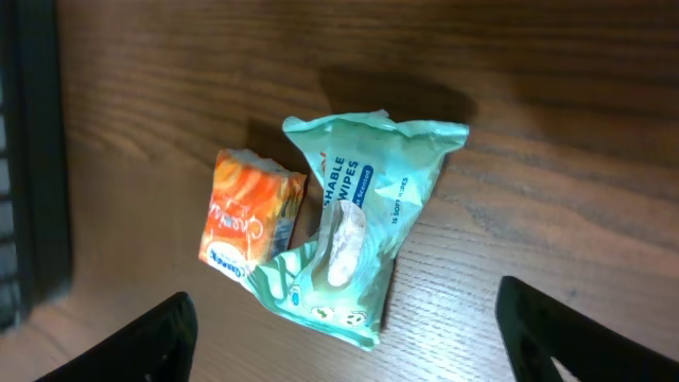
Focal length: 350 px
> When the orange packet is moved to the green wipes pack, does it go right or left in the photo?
right
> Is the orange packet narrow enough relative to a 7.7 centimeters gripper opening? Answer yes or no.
yes
